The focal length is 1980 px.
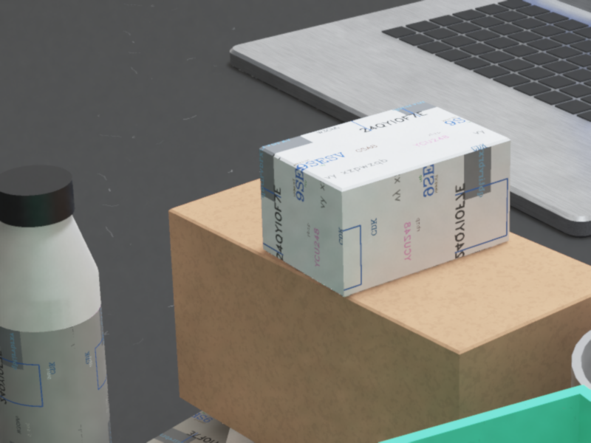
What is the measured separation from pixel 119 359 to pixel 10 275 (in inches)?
6.22

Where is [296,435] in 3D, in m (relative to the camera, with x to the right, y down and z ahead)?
(0.000, 0.081, 0.746)

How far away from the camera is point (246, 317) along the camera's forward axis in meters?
0.75

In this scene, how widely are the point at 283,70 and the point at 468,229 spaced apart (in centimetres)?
50.8

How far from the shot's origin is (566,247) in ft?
3.27

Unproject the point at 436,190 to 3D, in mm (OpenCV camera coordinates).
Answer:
(50, -11, 704)

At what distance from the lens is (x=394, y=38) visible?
1.26m

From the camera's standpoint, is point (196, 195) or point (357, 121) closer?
point (357, 121)

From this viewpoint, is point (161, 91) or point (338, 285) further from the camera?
point (161, 91)

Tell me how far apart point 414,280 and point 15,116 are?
0.53 m

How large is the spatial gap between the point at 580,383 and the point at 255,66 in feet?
2.05

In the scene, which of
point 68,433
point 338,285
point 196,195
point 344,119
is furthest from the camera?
point 344,119

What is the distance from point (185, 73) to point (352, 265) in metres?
0.57

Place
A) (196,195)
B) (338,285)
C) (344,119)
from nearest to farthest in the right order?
1. (338,285)
2. (196,195)
3. (344,119)

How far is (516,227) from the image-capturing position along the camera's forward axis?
102.0 cm

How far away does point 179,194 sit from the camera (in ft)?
3.52

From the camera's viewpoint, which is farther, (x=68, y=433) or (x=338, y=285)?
(x=68, y=433)

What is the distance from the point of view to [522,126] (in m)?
1.12

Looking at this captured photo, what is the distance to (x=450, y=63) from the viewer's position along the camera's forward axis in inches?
47.85

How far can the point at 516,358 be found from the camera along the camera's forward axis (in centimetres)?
67.6

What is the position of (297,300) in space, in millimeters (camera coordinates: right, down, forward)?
(1, 29, 720)

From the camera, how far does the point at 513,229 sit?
101.8 centimetres

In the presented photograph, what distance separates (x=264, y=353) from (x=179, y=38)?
0.59 metres
